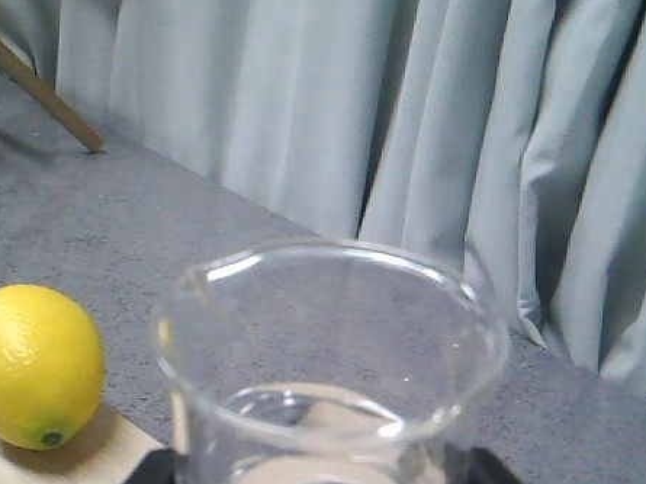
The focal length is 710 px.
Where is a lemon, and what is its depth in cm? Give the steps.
Pixel: (26, 345)
Edges: (29, 285), (29, 448)
Size in pixels = 448 - 285 = 163 px
Actual size ≈ 7.7 cm
Depth = focal length × actual size / size in pixels = 710 × 7.7 / 163 = 33.5 cm
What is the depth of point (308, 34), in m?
0.647
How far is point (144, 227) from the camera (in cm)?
63.7
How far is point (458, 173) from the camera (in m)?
0.592
